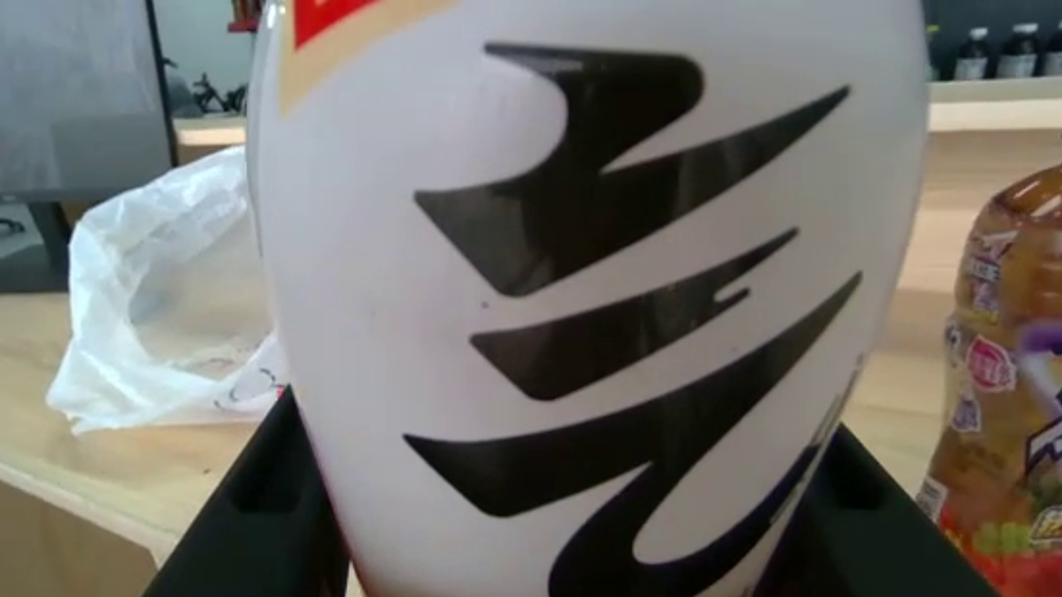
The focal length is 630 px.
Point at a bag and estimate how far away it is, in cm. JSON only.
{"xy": [166, 299], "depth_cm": 65.8}
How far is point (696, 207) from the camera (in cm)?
5.4
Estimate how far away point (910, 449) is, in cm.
38.6
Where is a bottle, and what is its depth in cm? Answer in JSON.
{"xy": [581, 282], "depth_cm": 5.6}
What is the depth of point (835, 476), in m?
0.088
